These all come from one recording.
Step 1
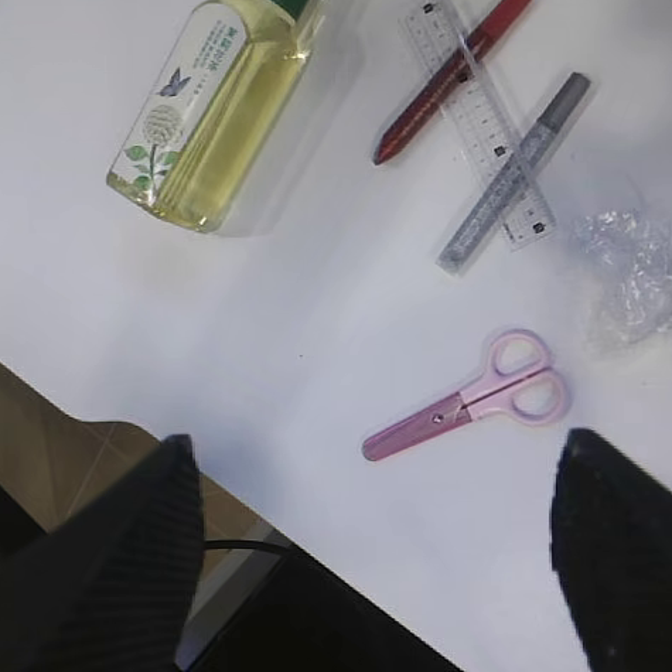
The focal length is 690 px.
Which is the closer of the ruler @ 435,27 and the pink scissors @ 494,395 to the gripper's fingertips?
the pink scissors
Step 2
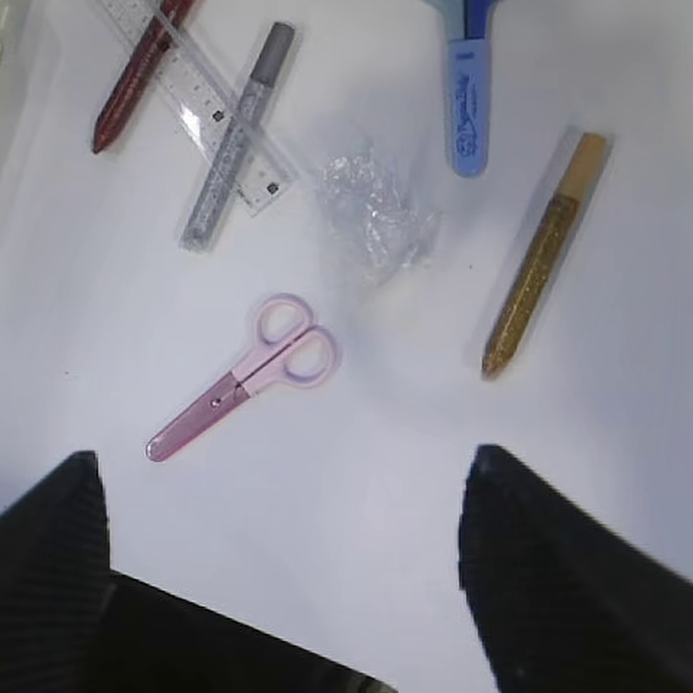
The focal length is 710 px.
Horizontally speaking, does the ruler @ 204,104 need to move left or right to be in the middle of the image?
right
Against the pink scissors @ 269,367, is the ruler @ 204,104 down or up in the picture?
up
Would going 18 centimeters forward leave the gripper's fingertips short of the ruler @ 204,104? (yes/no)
yes
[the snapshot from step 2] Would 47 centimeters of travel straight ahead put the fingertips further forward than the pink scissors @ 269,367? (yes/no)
yes
